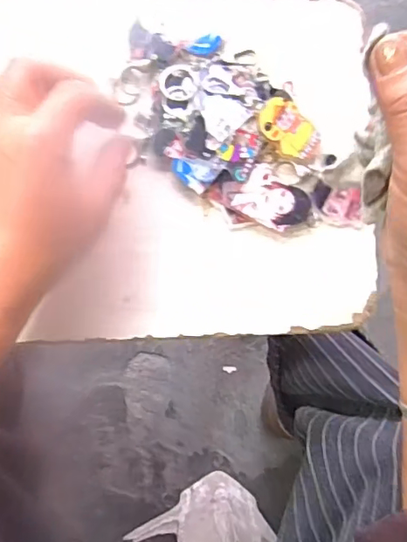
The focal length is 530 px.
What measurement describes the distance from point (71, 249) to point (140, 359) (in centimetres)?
53.3

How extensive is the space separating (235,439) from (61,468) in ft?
0.824

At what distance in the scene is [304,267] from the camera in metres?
0.358

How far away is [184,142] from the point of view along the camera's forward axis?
34.4 centimetres

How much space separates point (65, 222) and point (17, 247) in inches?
1.01

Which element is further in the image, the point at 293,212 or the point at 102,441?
the point at 102,441

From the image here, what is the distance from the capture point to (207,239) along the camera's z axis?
35.4cm

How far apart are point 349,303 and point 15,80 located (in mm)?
246

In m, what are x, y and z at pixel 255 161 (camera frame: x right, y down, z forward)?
(0.034, -0.073, 0.349)

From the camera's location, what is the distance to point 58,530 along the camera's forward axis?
735 mm

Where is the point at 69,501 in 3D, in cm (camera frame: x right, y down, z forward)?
(-19.0, 32.6, 74.8)

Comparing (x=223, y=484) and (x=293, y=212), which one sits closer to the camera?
(x=293, y=212)

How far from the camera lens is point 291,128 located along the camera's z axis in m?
0.347

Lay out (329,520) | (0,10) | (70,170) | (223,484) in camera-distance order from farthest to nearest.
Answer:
(223,484), (329,520), (0,10), (70,170)

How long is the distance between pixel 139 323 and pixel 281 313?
9.5 cm

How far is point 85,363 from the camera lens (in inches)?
29.80

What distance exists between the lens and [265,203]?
35.0cm

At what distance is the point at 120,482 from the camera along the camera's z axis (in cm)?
78.0

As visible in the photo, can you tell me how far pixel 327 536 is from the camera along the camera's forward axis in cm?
38.8

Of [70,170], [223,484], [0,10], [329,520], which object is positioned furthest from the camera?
[223,484]

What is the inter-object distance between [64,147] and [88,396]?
574 millimetres

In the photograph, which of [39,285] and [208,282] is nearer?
[39,285]

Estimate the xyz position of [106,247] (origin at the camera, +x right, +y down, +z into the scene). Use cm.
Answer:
(-6.4, -1.6, 34.5)
